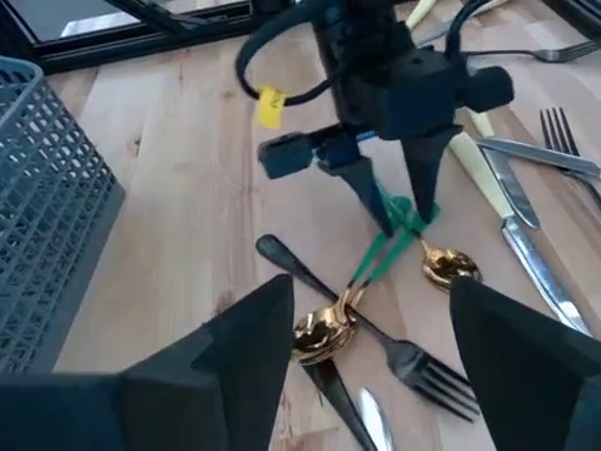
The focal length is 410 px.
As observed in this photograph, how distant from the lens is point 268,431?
84 millimetres

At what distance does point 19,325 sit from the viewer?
28.2cm

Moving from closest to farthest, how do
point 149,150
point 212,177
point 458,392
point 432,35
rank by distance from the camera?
point 458,392 < point 212,177 < point 149,150 < point 432,35

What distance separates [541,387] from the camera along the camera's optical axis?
0.211 ft

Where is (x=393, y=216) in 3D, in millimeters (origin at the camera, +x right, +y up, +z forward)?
(76, 8, 324)

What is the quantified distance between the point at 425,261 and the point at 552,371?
0.787 feet

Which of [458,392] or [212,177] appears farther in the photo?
[212,177]

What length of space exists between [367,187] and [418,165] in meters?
0.04

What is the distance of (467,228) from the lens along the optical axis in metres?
0.31

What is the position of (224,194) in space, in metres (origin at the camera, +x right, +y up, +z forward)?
(-0.069, 0.029, 0.386)

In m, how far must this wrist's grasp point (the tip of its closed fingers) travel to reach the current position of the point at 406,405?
0.16

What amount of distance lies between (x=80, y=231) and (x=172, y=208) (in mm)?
75

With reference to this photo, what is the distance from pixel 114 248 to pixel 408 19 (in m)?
0.45

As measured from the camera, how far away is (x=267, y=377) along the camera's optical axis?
80 mm

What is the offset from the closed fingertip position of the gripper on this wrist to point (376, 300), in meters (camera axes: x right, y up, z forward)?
(0.034, -0.035, 0.179)

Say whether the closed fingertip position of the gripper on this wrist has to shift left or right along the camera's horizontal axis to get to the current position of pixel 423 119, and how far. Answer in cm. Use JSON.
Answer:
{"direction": "right", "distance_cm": 5.1}

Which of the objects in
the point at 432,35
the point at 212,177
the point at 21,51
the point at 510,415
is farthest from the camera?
the point at 21,51

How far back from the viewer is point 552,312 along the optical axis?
10.00 inches

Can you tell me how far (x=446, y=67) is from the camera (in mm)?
212

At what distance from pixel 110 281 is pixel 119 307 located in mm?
30

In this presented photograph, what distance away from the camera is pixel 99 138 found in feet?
1.59

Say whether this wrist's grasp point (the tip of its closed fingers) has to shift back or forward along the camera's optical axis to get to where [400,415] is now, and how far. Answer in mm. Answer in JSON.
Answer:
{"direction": "forward", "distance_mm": 128}

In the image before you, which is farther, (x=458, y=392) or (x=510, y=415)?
(x=458, y=392)

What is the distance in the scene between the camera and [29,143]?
0.30 metres

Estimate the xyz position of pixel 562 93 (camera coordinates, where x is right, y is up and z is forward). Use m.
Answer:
(0.265, 0.134, 0.385)

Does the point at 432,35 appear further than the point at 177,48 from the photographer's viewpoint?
No

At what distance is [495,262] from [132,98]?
1.529 ft
